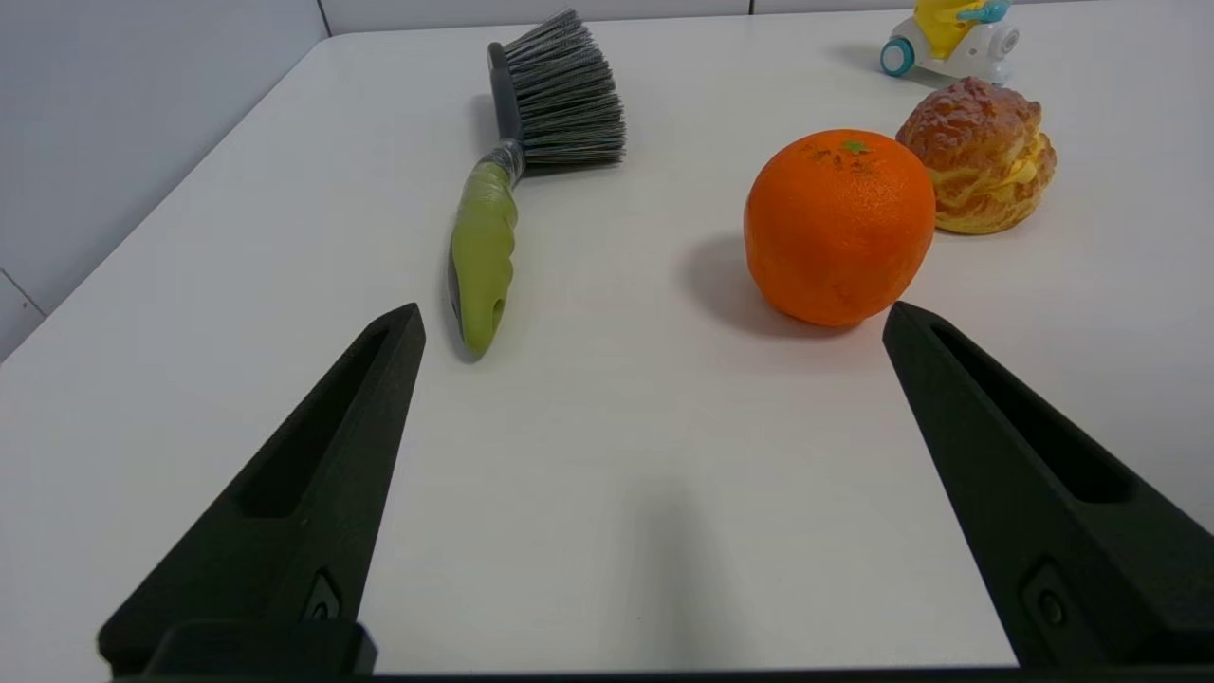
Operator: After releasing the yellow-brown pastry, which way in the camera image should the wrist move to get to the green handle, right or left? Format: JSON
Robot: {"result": "left"}
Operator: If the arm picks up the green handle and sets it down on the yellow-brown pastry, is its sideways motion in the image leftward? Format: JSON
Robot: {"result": "no"}
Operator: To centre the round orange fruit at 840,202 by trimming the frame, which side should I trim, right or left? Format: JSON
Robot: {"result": "left"}
